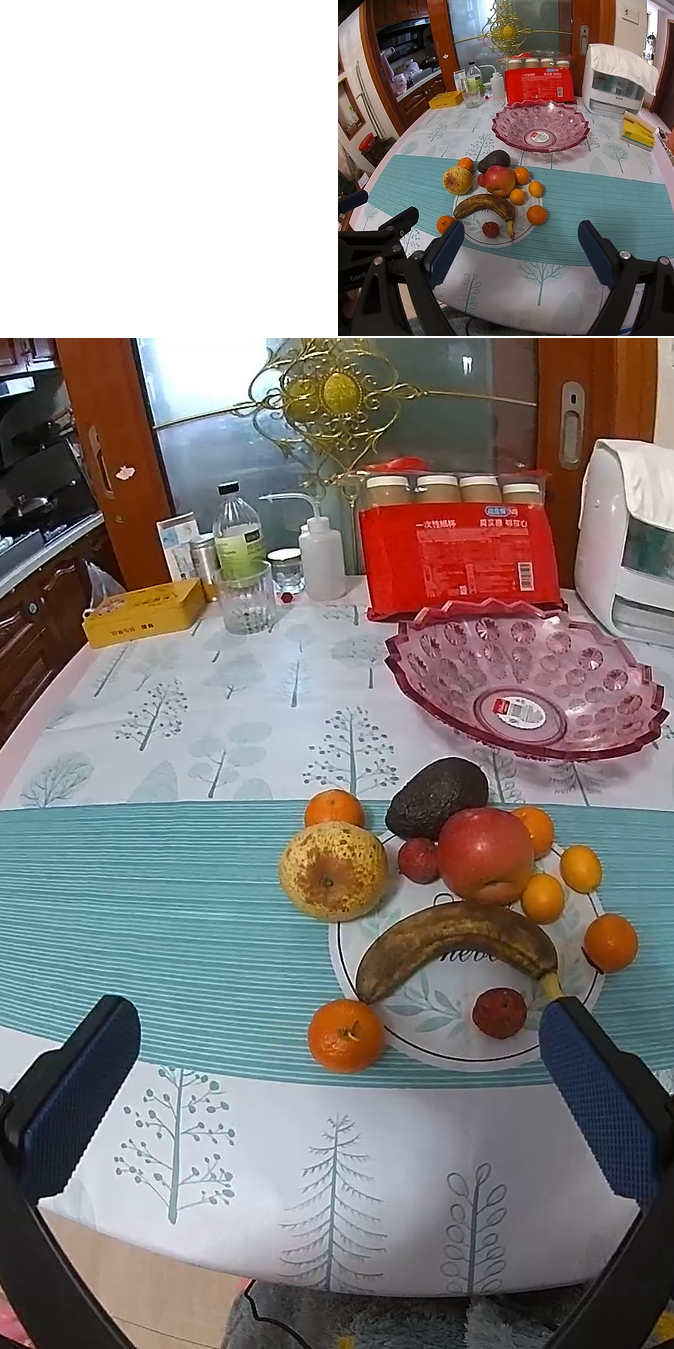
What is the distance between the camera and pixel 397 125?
1.197 metres

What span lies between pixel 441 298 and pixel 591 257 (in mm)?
300

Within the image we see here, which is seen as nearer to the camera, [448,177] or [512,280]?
[512,280]

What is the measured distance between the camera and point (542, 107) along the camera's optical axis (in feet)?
1.670

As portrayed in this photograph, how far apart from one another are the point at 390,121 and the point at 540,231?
1568 millimetres

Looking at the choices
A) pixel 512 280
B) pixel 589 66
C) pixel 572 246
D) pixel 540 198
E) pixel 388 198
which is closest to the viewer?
pixel 512 280

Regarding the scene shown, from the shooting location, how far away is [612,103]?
46.4 centimetres

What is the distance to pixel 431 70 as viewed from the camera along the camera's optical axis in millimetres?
1505

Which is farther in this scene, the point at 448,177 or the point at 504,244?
the point at 448,177

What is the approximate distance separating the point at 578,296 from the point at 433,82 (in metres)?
2.123

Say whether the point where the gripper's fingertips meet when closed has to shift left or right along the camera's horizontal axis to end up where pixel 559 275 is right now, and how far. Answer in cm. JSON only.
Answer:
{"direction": "right", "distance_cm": 7.9}

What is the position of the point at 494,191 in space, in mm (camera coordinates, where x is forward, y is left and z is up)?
(332, 24, -50)

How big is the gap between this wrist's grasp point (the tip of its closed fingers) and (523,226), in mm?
190

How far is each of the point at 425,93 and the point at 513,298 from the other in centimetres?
192.2

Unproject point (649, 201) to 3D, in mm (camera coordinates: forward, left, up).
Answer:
(275, -371, -80)

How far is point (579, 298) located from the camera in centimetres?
18.5

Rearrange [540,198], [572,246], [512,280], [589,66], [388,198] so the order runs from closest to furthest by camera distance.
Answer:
[512,280] < [572,246] < [540,198] < [388,198] < [589,66]

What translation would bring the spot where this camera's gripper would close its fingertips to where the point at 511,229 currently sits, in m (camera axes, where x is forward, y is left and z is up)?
(0.156, 0.004, -0.072)

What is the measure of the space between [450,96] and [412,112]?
38.49 inches

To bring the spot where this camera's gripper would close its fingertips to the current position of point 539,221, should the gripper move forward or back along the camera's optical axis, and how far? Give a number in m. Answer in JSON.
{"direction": "forward", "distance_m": 0.154}

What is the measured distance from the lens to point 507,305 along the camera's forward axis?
20.0 centimetres

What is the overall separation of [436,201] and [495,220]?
6.52 inches

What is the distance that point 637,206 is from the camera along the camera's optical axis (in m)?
0.277

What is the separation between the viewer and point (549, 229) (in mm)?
288

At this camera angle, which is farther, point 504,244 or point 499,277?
point 504,244

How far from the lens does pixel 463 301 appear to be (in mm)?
209

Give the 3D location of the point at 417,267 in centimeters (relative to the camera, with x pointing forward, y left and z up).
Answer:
(6.2, 4.9, -5.1)
